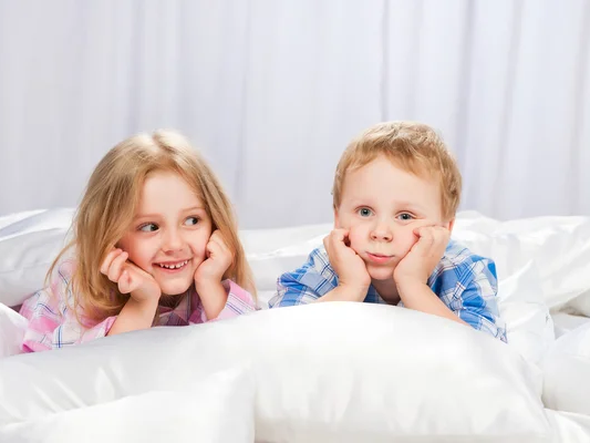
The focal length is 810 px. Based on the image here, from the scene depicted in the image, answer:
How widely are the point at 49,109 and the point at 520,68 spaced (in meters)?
1.82

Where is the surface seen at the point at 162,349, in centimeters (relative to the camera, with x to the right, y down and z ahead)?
(-15, 15, 93)

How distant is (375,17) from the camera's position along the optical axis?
3097 mm

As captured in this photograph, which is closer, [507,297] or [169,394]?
[169,394]

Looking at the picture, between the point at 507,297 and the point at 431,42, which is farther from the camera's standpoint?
the point at 431,42

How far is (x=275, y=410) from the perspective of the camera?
2.81 feet

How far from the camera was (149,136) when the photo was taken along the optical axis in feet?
4.31

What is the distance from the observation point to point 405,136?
1.23 metres

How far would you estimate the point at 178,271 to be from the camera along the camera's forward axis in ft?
4.03

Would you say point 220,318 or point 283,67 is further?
point 283,67

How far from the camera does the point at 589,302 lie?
5.38ft

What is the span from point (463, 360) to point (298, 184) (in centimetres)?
232

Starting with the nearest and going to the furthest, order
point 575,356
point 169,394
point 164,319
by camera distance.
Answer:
point 169,394
point 575,356
point 164,319

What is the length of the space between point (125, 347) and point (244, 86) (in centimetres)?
229

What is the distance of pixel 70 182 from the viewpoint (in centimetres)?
318

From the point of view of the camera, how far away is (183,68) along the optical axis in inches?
123

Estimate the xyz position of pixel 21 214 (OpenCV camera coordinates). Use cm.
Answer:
(-64, -2, 190)

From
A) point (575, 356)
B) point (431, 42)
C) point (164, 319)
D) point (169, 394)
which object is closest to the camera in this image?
point (169, 394)

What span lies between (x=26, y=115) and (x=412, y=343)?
103 inches

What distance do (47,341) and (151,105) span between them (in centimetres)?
196

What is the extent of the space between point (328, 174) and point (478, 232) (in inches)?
54.0

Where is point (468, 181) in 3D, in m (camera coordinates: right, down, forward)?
(0.68, -0.16, 3.17)

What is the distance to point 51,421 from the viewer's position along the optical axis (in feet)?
2.58
